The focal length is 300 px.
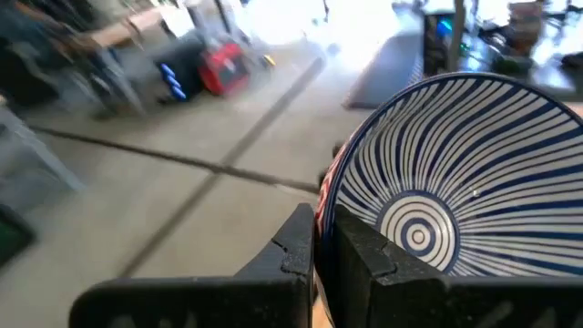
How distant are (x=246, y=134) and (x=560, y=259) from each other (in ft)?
8.030

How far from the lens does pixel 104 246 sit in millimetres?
1863

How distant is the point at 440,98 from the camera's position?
0.135 metres

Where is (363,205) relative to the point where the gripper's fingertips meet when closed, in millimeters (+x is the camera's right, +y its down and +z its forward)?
(23, -1, 30)

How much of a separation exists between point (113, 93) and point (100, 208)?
2.036 m

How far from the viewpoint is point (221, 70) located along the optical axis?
308.5 cm

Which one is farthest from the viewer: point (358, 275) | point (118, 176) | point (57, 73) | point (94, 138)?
point (57, 73)

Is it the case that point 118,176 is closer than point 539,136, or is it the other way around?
point 539,136

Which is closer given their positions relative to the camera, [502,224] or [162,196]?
[502,224]

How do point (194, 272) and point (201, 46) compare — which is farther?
point (201, 46)

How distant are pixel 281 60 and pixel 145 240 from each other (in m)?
2.546

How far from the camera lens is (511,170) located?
143 mm

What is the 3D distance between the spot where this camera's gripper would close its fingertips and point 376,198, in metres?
0.045

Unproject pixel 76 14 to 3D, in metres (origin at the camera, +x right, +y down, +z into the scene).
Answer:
(-2.339, -1.639, 3.127)

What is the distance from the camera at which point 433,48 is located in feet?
6.756

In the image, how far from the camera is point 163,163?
249.2 cm

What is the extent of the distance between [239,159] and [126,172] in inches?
42.32

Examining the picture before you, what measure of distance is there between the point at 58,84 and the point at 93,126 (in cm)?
119.6

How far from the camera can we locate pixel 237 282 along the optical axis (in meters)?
0.035

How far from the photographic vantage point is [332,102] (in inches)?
99.63

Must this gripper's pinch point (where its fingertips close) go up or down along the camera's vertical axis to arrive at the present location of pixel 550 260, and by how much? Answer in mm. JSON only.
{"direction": "down", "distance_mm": 24}

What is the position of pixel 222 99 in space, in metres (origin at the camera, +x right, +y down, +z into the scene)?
(-0.779, -0.732, 3.213)

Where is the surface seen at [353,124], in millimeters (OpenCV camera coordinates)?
(444, -317, 2198)

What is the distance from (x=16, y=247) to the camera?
1972mm

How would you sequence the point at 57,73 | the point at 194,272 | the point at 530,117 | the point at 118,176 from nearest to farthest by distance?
the point at 530,117 → the point at 194,272 → the point at 118,176 → the point at 57,73

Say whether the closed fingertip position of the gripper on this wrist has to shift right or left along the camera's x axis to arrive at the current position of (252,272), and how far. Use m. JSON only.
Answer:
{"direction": "left", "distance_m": 0.018}

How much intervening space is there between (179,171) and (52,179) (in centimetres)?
127.5
